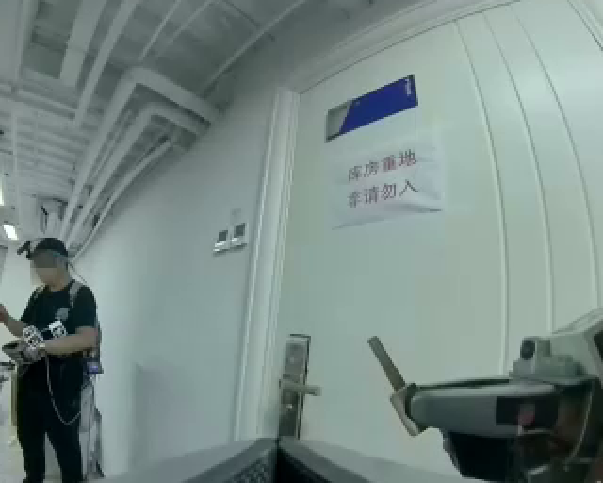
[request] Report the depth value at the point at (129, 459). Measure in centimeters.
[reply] 123.2
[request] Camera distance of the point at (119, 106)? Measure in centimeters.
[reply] 136.1
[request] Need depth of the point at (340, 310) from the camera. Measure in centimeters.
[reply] 67.6
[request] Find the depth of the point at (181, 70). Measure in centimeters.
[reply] 140.7
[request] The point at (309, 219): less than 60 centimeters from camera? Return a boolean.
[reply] false
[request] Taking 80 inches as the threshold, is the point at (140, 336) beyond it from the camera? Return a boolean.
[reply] false
